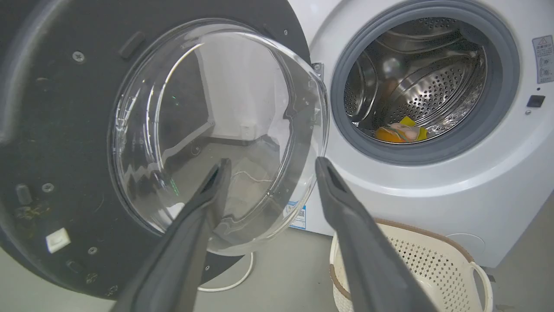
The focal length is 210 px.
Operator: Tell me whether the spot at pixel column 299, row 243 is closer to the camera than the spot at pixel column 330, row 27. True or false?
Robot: False.
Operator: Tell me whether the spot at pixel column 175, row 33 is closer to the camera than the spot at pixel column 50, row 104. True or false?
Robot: False.
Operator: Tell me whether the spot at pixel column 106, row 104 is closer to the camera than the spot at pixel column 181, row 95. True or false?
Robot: True.
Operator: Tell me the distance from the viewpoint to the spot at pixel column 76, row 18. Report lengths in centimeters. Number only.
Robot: 15.0
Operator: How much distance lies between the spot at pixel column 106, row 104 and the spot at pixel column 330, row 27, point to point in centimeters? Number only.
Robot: 40.8
